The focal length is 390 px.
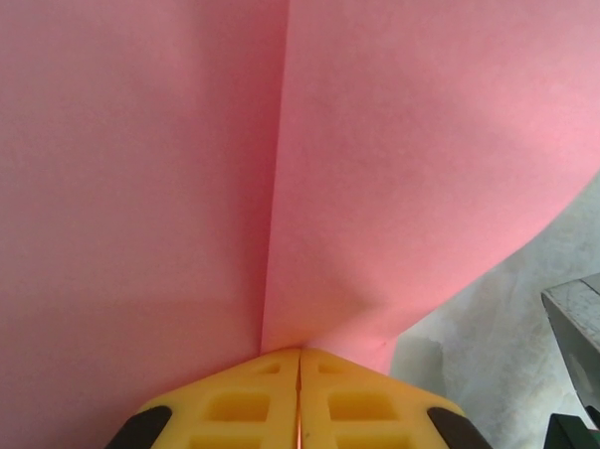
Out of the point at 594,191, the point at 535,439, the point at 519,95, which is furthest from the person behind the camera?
the point at 535,439

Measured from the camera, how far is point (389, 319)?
111 mm

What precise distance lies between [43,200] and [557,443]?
0.14m

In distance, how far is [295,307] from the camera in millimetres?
97

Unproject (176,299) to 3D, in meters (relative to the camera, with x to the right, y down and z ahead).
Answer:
(-0.025, 0.016, 0.081)

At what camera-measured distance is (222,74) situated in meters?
0.07

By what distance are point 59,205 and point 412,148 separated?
0.07m

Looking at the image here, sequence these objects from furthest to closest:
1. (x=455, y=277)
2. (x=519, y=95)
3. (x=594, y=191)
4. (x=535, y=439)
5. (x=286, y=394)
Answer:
(x=535, y=439), (x=594, y=191), (x=455, y=277), (x=519, y=95), (x=286, y=394)

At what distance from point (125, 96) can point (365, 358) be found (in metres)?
0.09

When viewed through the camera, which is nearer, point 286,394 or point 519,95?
point 286,394

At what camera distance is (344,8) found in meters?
0.07

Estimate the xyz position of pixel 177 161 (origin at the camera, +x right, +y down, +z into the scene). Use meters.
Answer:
(-0.024, -0.012, 0.075)

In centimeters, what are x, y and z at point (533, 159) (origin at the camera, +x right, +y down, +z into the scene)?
(5.9, -1.6, 9.9)

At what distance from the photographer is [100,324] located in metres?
0.07

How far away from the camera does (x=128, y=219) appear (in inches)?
2.90

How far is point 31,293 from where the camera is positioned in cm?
6.7

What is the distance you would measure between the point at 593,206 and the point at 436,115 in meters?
0.13

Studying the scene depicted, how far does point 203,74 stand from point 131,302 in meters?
0.05

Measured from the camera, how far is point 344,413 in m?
0.07

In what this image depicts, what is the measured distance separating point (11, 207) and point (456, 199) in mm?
96

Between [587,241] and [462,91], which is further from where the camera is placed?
[587,241]

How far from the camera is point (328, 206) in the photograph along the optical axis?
0.09 metres

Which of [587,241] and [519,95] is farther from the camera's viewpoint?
[587,241]
